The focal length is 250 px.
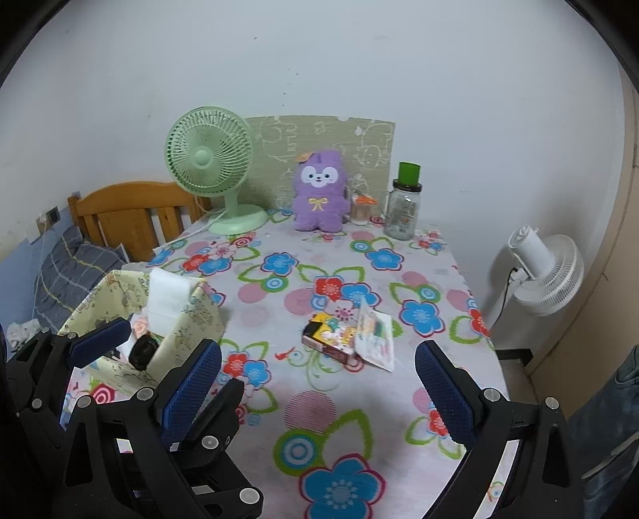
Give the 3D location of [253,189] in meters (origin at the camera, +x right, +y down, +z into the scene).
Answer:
(-0.198, -0.260, 0.708)

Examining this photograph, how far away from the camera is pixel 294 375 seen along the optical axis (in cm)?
29.0

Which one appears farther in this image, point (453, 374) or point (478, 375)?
point (478, 375)

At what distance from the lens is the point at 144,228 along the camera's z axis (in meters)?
0.80

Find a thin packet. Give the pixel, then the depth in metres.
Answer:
(375,335), 0.311 metres

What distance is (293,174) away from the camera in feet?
2.20

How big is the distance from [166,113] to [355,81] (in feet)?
1.96

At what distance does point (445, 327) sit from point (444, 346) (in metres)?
0.04

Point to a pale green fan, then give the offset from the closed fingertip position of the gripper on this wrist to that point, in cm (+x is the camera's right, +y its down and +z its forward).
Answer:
(210, 159), offset (-22.5, -27.5, 31.1)

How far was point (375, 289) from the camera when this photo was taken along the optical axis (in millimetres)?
429

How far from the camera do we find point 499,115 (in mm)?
445

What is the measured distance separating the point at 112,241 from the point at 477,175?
149.8cm

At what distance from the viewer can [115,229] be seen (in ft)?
2.70

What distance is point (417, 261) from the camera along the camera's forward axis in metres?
0.51

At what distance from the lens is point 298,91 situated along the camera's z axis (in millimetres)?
522

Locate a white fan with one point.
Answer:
(547, 267)

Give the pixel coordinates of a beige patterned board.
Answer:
(319, 147)

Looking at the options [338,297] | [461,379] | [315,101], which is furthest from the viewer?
[315,101]

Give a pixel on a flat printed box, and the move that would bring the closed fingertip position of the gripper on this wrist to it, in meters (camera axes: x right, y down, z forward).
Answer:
(329, 337), offset (0.014, 0.047, 0.184)

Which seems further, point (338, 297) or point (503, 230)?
point (503, 230)

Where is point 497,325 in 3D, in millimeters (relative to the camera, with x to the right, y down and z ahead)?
(840, 240, 907)

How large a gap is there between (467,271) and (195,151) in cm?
89.4

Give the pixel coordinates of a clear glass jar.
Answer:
(402,211)
